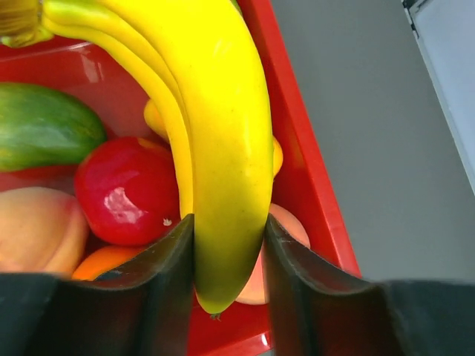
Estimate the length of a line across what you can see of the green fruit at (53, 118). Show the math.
Real size: about 5.5 cm
Edges: (53, 90), (53, 165)
Size in pixels = 165 - 90 = 75 px
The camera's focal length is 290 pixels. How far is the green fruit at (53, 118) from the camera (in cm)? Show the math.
Distance from the camera = focal length * real size / size in pixels = 290 * 5.5 / 75 = 21.3 cm
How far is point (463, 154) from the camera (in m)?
0.321
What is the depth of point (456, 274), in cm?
29.6
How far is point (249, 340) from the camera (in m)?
0.183
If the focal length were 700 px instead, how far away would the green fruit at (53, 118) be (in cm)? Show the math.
Distance from the camera = focal length * real size / size in pixels = 700 * 5.5 / 75 = 51.3 cm
